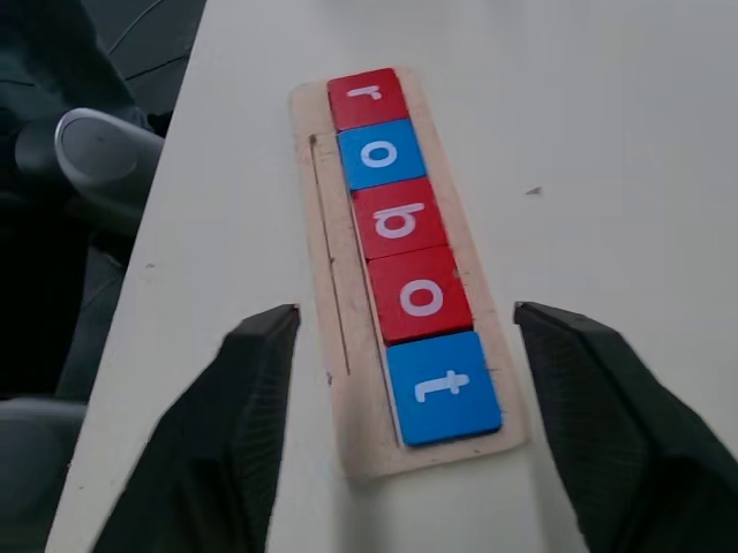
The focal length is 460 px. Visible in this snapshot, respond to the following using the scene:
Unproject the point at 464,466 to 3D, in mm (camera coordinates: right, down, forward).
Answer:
(29, 55, 131)

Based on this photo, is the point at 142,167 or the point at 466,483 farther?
the point at 142,167

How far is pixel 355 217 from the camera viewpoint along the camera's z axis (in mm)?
172

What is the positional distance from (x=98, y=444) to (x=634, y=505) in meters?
0.16

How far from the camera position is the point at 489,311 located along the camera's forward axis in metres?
0.15

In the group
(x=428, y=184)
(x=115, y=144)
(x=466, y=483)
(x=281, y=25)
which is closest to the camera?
(x=466, y=483)

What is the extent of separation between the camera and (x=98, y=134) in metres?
0.39

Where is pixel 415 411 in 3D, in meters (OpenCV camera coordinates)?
(0.015, 0.039, 0.132)

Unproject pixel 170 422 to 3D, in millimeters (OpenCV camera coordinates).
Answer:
(-28, 21, 64)

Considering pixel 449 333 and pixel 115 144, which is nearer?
pixel 449 333

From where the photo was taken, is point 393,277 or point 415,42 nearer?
point 393,277

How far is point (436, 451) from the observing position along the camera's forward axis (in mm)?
131

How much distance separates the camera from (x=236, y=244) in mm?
190

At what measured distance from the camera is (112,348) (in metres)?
0.17

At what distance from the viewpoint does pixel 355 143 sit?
0.626ft

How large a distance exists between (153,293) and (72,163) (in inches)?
10.05

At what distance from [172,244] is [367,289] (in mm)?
94

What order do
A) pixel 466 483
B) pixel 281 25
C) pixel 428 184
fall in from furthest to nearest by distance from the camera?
pixel 281 25
pixel 428 184
pixel 466 483

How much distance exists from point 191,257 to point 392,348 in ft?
0.33

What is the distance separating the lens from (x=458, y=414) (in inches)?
5.15

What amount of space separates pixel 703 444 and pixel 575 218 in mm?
125

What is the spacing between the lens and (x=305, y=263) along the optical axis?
0.18 metres

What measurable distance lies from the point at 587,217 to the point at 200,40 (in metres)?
0.25
